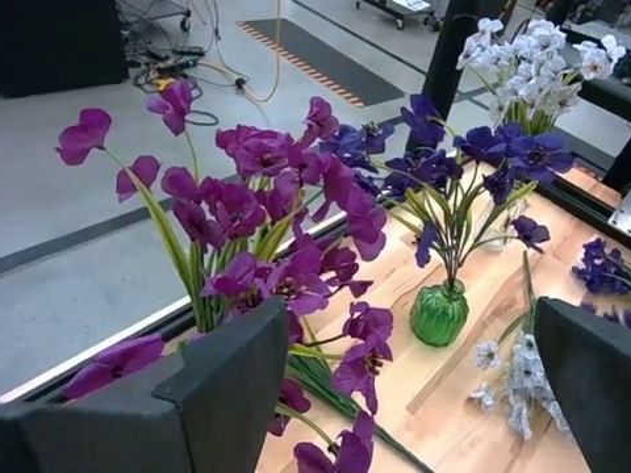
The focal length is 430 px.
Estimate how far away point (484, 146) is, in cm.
26.8
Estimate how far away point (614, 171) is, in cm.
105.1
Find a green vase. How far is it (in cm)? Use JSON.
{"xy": [439, 313], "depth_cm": 50.6}
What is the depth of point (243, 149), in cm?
24.4
